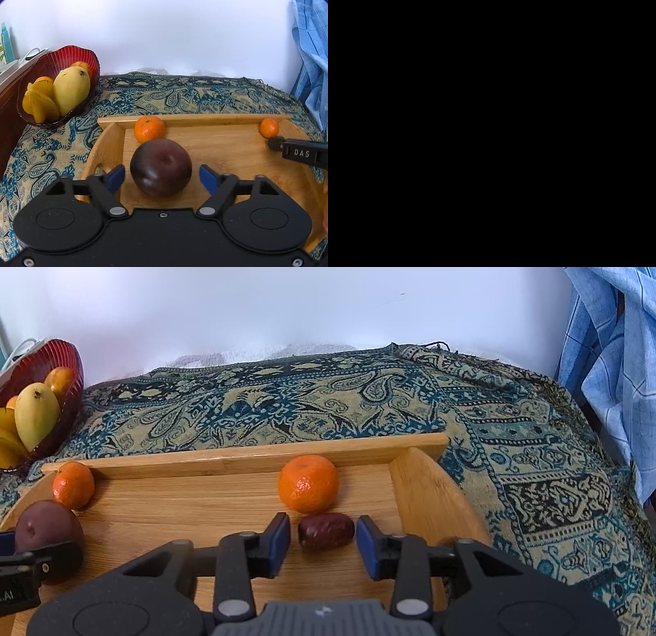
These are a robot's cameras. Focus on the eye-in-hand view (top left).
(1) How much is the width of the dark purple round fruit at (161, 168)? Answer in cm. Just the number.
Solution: 6
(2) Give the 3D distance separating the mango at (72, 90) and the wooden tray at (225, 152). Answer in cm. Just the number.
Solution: 27
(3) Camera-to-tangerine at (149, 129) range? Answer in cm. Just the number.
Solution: 19
